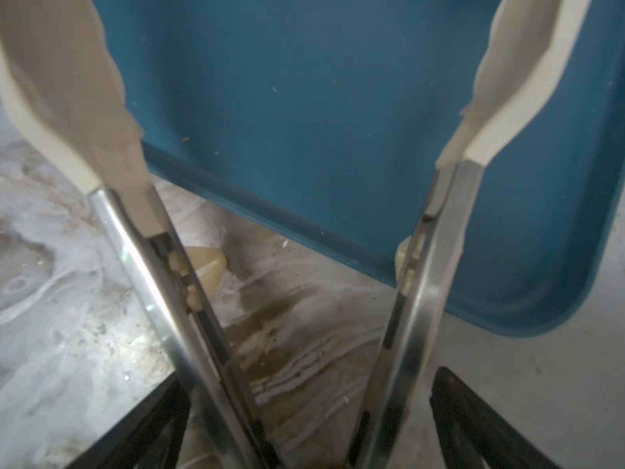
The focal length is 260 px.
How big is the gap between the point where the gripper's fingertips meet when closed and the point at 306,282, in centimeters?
3.4

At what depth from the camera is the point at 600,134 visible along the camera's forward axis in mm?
117

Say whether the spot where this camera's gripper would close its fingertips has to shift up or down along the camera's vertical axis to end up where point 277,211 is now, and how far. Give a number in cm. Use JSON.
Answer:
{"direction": "up", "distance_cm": 5.8}

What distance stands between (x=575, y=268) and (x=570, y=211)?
0.079ft

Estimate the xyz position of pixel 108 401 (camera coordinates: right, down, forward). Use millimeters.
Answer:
(-75, 57, 96)

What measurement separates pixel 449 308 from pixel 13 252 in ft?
0.529

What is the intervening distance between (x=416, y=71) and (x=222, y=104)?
0.081m

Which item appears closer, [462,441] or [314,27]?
[462,441]

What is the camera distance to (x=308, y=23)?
10.7 cm

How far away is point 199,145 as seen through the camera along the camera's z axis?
101mm

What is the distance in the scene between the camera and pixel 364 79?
10.8 centimetres

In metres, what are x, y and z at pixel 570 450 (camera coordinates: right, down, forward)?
(0.109, 0.085, 0.112)

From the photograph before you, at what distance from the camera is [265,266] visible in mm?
105

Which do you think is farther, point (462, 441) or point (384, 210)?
point (384, 210)

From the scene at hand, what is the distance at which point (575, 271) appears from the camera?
0.106 meters

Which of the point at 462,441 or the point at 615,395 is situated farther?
the point at 615,395

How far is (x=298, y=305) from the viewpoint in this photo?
105 millimetres

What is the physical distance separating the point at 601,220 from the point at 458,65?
83 mm

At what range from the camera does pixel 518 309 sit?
10.9 centimetres

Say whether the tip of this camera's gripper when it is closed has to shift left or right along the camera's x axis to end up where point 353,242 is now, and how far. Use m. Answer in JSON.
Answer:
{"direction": "right", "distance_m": 0.017}

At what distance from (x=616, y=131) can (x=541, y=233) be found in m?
0.053

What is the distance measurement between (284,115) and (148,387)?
0.361 ft

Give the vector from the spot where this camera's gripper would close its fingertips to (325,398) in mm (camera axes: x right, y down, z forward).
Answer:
(6, 11, 9)

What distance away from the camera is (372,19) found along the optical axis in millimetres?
110

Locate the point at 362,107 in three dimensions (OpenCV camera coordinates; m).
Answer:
(0.021, -0.049, 0.108)
